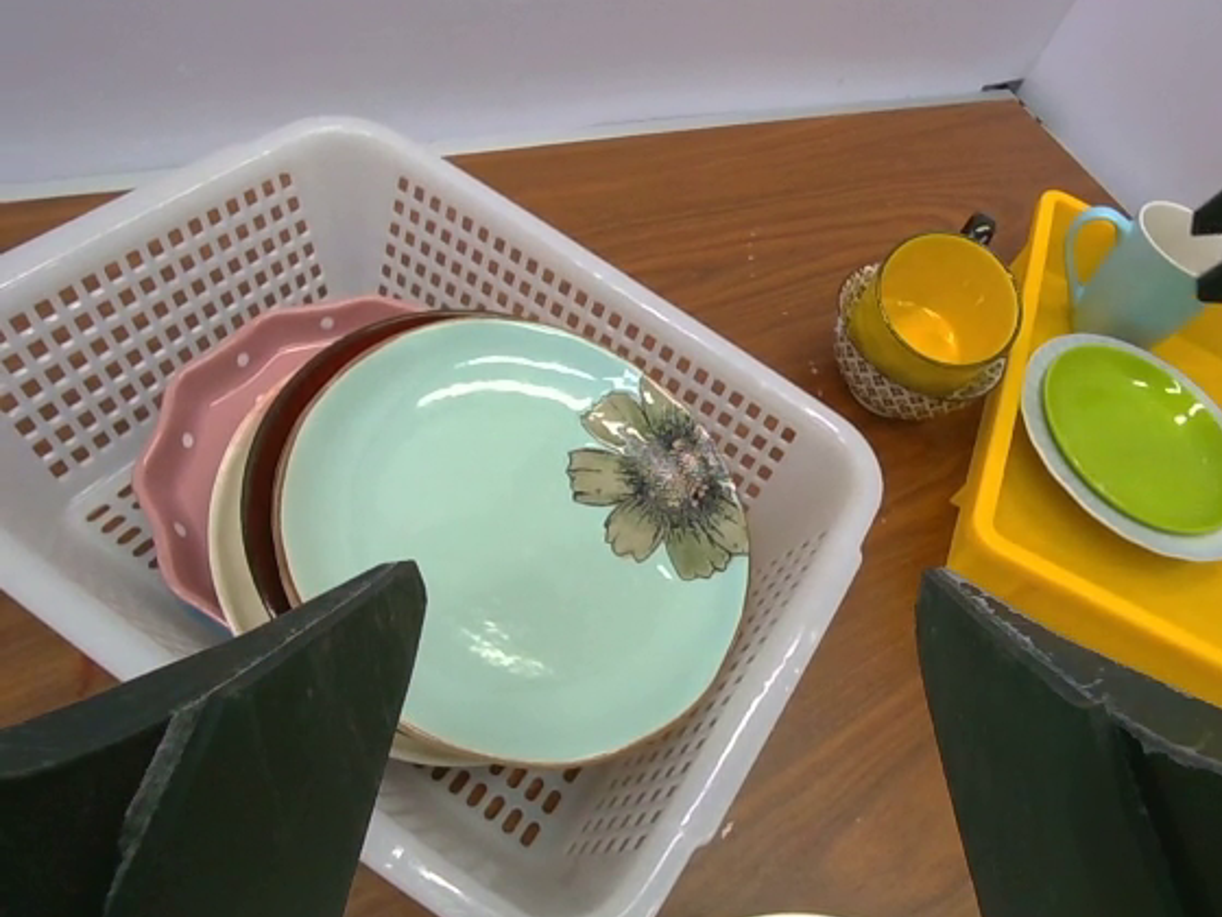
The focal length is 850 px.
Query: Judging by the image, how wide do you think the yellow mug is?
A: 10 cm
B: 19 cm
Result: A
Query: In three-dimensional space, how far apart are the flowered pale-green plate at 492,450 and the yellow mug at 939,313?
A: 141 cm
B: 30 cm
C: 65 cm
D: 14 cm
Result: B
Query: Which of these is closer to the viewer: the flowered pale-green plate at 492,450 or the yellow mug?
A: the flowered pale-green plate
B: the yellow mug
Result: A
